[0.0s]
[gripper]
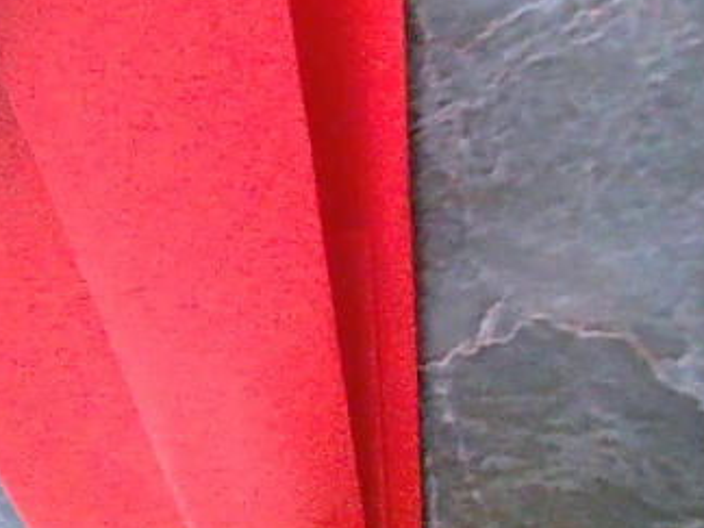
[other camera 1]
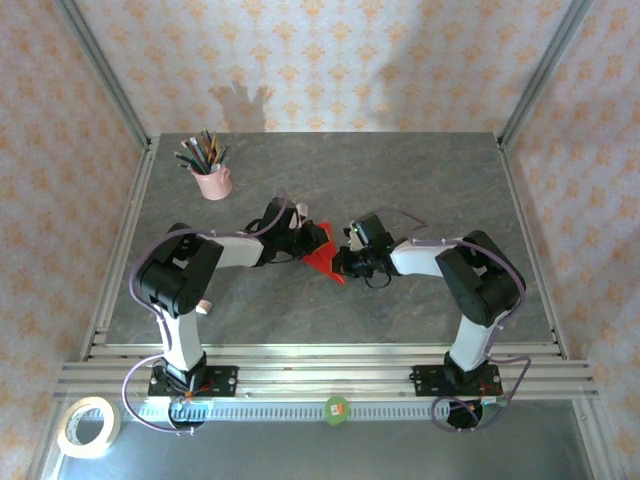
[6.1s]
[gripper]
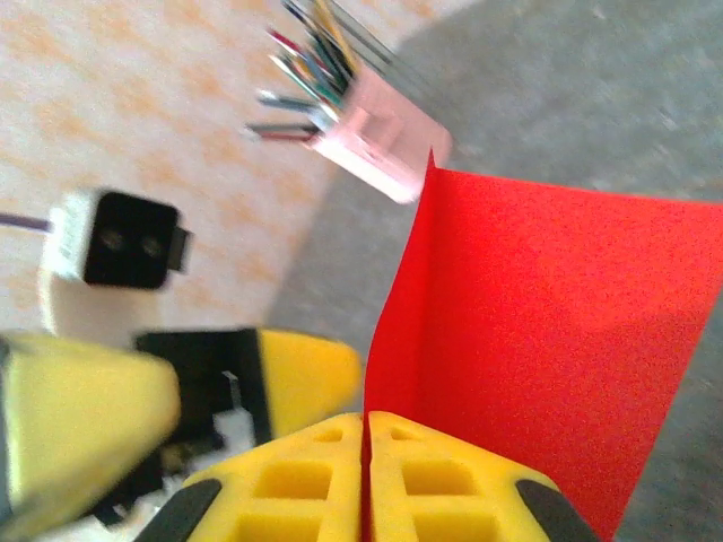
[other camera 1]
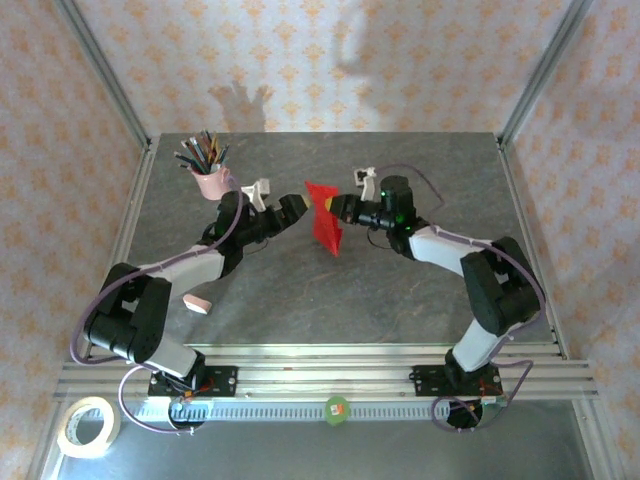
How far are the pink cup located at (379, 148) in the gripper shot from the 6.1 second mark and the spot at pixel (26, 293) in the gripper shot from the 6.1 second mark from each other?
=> roughly 493 millimeters
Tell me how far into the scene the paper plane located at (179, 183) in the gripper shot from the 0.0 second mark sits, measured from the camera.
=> roughly 89 millimeters
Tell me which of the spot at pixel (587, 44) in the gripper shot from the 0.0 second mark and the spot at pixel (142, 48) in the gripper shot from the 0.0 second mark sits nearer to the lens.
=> the spot at pixel (587, 44) in the gripper shot from the 0.0 second mark
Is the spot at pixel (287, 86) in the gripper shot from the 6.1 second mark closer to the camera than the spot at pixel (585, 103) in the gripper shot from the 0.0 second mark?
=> no
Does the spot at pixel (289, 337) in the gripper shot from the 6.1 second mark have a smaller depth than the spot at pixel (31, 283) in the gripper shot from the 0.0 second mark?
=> no
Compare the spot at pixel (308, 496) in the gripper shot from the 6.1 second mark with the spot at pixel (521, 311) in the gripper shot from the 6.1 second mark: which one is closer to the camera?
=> the spot at pixel (308, 496) in the gripper shot from the 6.1 second mark
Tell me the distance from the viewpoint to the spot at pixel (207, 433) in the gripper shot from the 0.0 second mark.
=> roughly 92 millimeters
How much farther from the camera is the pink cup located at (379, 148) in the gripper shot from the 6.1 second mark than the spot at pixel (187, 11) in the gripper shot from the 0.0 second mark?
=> 315 millimeters
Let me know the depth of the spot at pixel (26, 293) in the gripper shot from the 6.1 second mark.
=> roughly 558 millimeters
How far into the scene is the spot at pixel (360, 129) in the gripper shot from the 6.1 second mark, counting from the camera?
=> roughly 387 millimeters
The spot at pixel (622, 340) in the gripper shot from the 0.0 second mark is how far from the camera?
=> roughly 69 millimeters
